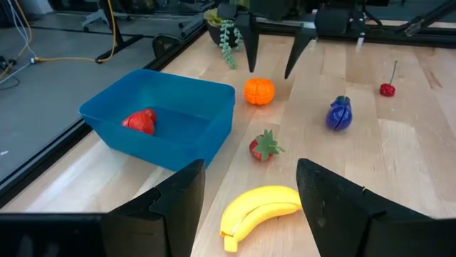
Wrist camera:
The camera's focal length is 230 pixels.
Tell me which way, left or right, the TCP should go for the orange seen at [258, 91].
Right.
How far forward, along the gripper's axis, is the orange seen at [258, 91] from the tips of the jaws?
Around 0.276 meters.
